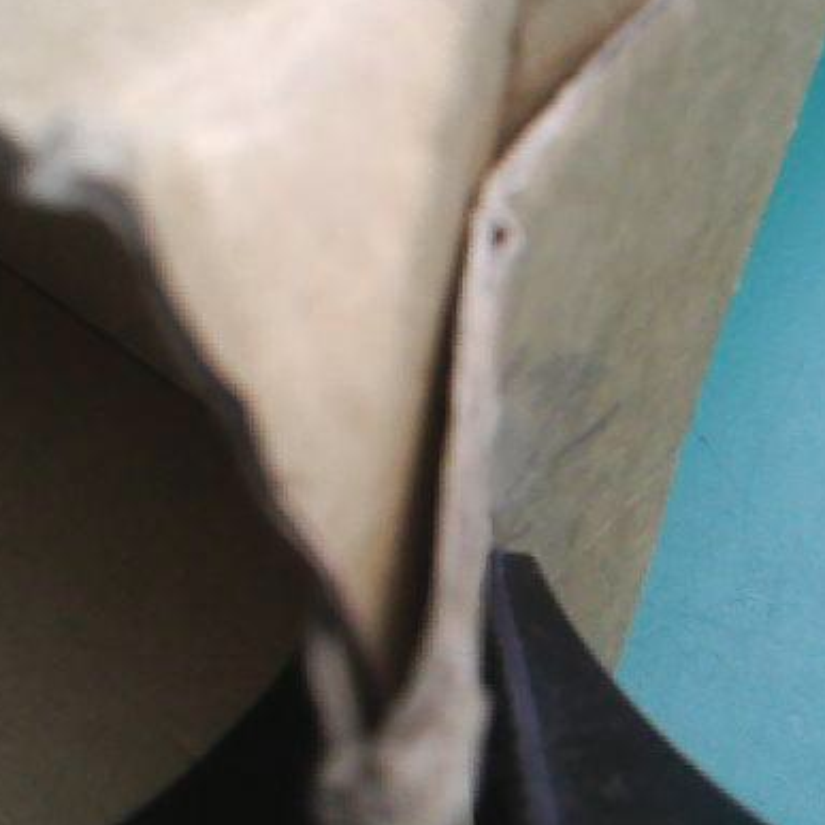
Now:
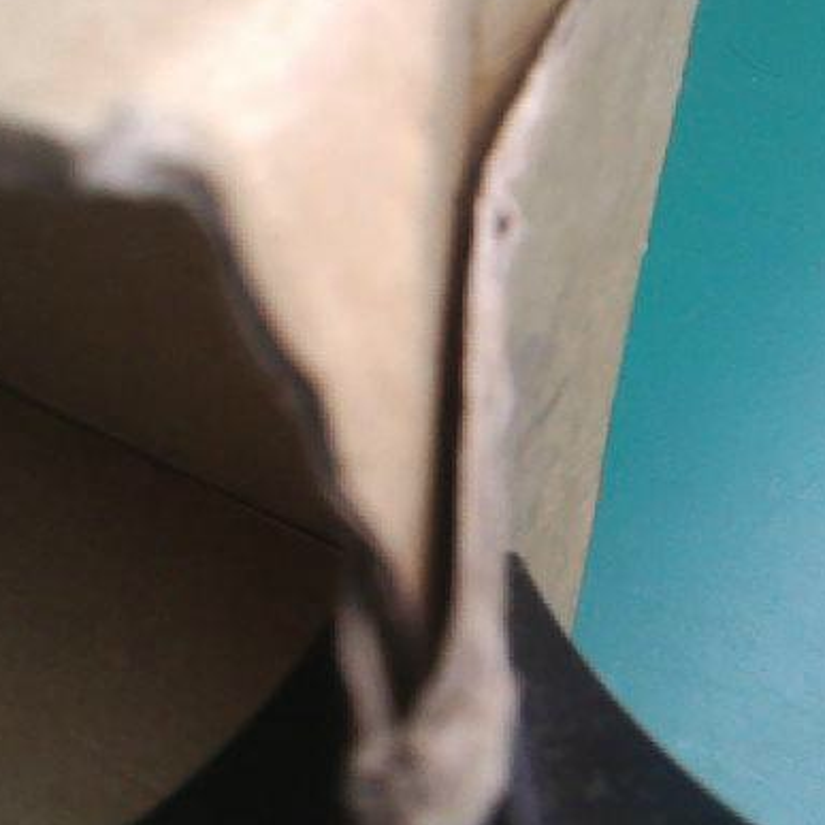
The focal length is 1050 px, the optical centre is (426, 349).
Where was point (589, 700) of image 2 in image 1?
on the gripper
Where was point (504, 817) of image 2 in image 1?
on the gripper
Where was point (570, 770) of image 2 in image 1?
on the gripper
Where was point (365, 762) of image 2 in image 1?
on the gripper
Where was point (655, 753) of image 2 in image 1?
on the gripper
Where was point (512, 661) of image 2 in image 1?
on the gripper
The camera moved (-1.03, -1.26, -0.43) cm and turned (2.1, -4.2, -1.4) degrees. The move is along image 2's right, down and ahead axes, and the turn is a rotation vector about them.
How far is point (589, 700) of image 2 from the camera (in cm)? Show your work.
Same point in image 1: it moves with the camera, so can't triangulate
Estimated depth ~ 8.7 cm
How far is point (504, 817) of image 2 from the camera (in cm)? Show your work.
Same point in image 1: it moves with the camera, so can't triangulate
Estimated depth ~ 7.1 cm
